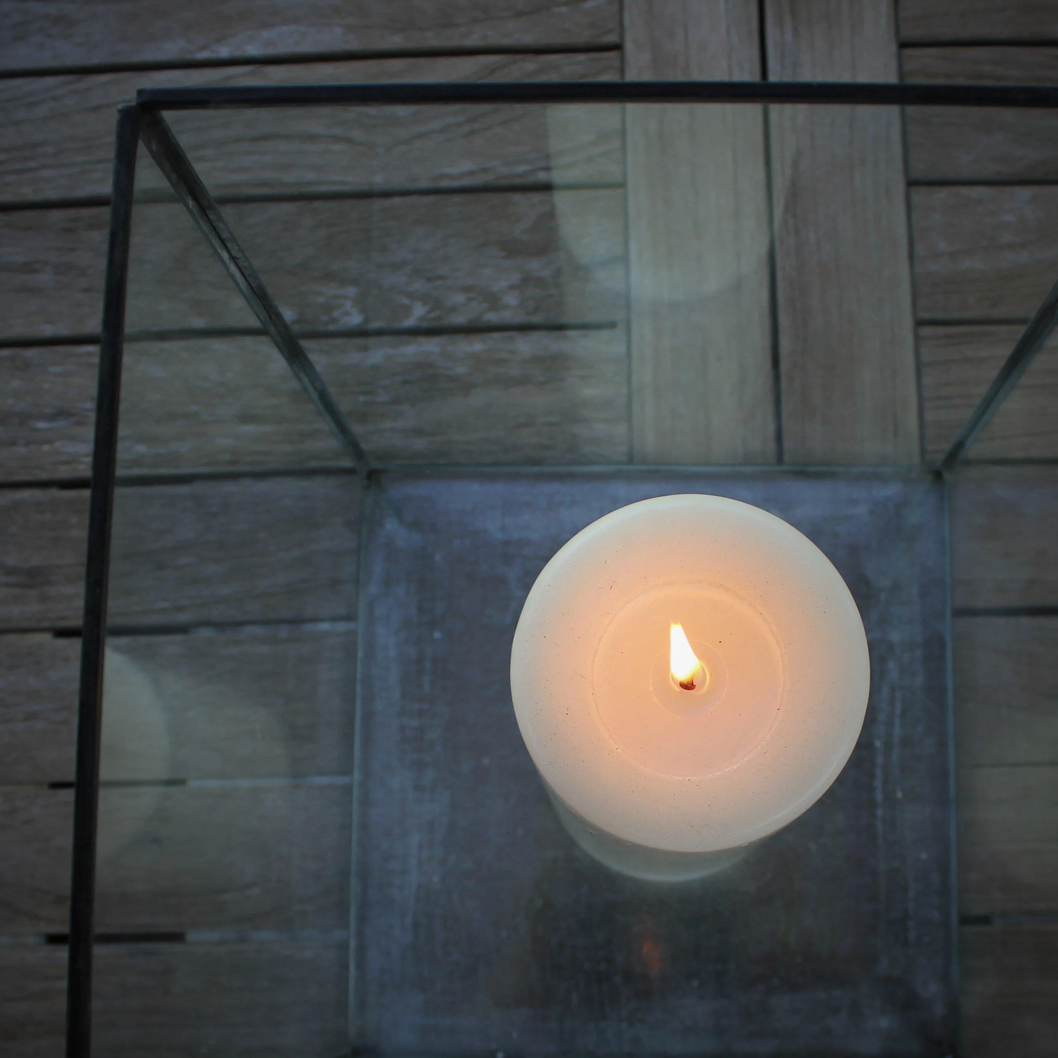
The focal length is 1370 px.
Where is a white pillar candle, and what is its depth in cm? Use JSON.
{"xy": [733, 701], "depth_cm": 30.4}
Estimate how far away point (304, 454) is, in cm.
37.8
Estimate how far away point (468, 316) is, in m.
0.362
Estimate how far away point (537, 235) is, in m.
0.343
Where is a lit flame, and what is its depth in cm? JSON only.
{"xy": [681, 658], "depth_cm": 29.9}
